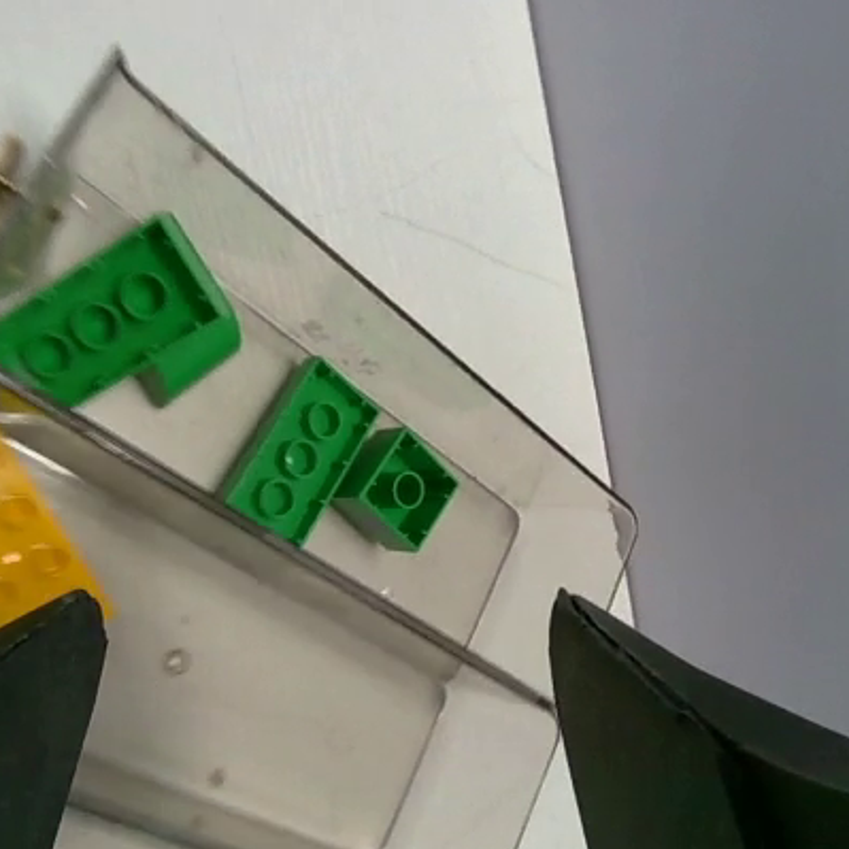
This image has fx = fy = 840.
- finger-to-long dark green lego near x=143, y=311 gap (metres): 0.12
